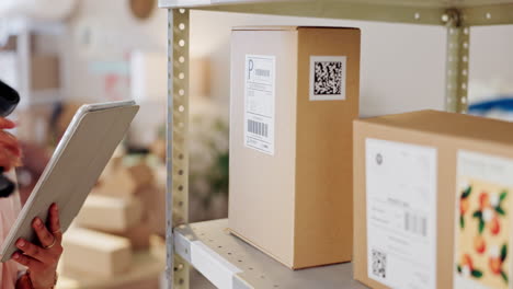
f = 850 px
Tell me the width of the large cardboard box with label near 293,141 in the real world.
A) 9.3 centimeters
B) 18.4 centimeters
B
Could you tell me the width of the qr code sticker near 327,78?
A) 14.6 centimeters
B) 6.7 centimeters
B
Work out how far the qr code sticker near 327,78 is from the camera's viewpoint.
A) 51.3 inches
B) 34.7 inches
A
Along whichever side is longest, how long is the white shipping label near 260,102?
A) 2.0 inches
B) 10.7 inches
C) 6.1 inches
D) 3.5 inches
C
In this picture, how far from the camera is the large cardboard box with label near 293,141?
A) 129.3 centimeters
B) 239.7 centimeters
A
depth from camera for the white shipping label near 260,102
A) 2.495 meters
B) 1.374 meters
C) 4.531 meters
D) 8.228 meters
B
